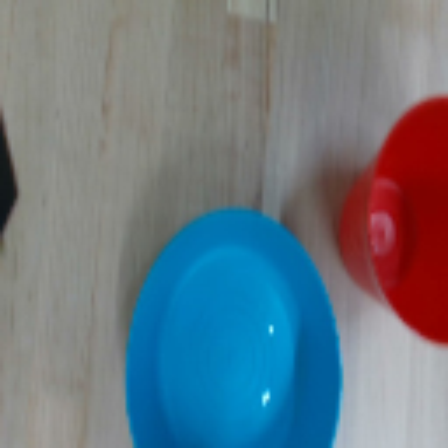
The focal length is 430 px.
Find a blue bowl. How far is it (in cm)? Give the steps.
Position in the image: (232, 341)
Endpoints: (134, 328), (334, 328)
Apparent size = 334 - 134 = 200 px
True size ~ 11.9 cm
Distance from the camera = focal length * true size / apparent size = 430 * 11.9 / 200 = 25.6 cm
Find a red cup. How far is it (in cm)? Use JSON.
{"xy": [393, 229], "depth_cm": 27.9}
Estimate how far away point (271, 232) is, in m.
0.267
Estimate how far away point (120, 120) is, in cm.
28.4
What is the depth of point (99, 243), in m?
0.280
